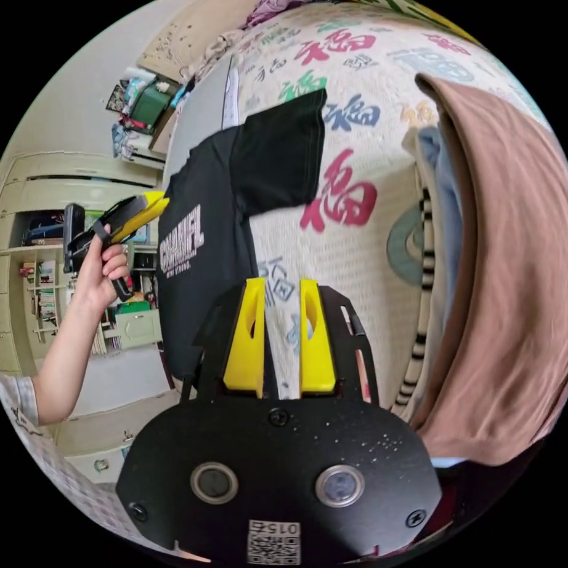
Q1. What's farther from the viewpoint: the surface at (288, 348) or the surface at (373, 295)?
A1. The surface at (288, 348)

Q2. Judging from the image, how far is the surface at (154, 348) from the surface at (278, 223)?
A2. 330.2 centimetres

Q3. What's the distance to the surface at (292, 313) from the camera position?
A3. 30.8 centimetres

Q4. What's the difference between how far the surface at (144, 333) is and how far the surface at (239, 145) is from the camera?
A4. 177.9 centimetres

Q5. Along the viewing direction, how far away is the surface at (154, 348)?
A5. 240.4 centimetres

